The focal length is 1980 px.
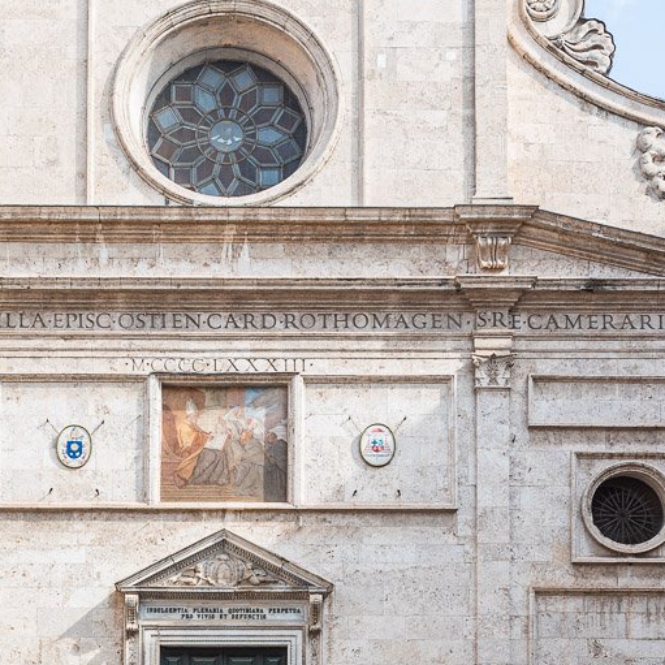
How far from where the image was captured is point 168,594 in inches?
978

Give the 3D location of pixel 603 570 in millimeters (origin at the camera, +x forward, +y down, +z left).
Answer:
(25375, 3008, -3413)

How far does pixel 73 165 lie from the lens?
25.8 m

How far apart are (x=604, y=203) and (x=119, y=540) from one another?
786cm

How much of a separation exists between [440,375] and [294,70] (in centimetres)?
462

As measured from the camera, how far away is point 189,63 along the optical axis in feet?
88.3

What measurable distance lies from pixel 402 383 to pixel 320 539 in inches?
89.7

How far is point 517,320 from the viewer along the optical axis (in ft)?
84.7

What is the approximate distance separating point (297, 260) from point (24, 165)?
12.5 ft

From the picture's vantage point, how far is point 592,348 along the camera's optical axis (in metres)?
25.9

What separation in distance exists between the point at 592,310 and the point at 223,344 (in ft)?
15.8

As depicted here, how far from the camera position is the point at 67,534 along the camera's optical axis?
25.0 metres

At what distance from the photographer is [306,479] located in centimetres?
2527

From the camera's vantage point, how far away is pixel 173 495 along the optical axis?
25.3 m

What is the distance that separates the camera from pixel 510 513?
2535 centimetres

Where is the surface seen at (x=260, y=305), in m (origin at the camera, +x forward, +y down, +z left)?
(25.57, -0.35, 0.92)

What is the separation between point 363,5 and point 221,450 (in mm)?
6227

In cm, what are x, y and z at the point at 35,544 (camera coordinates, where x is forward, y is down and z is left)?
(2498, 269, 376)
